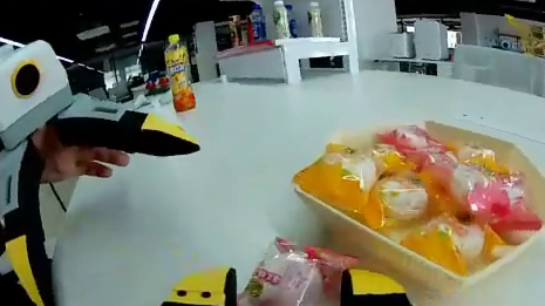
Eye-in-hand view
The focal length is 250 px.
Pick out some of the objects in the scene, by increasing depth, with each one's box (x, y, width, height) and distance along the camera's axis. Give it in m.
- yellow snack bag: [402, 215, 101, 61]; 0.092 m
- yellow snack bag: [293, 144, 86, 71]; 0.146 m
- orange juice bottle: [165, 34, 31, 79]; 0.578 m
- white display shelf: [217, 38, 132, 45]; 0.861 m
- white bottle: [273, 0, 16, 39]; 0.886 m
- white bottle: [308, 2, 15, 36]; 0.956 m

